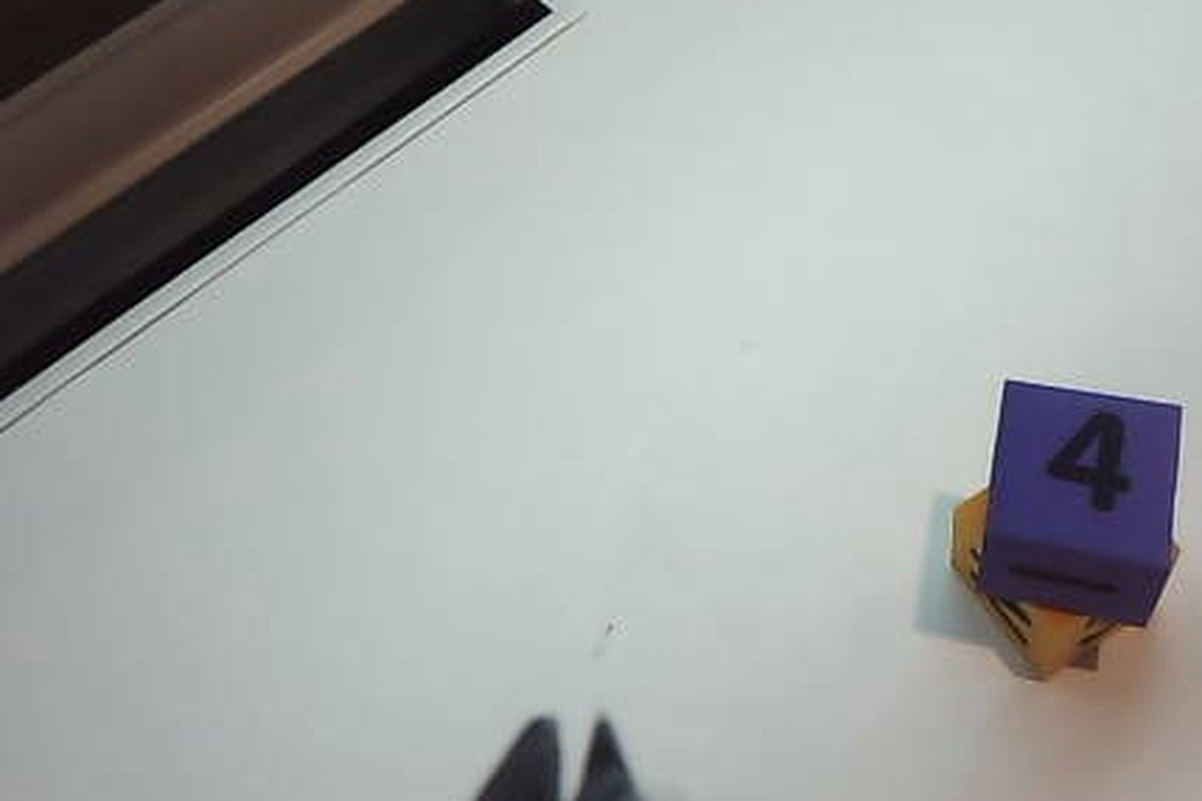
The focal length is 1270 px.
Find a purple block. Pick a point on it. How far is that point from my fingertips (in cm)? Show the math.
Where the fingertips would meet: at (572, 770), depth ≈ 9.5 cm
Purple block: at (1085, 460), depth ≈ 36.7 cm
Forward = object depth - fingertip depth = 36.7 - 9.5 = 27.2 cm
Right of the fingertips ≈ 12.1 cm
Down from the fingertips ≈ 2.0 cm
Distance = √(forward² + right² + down²) = √(27.2² + 12.1² + 2.0²) = 29.8 cm
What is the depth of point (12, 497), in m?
0.531
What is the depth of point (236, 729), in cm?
46.1
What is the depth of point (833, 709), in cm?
43.5
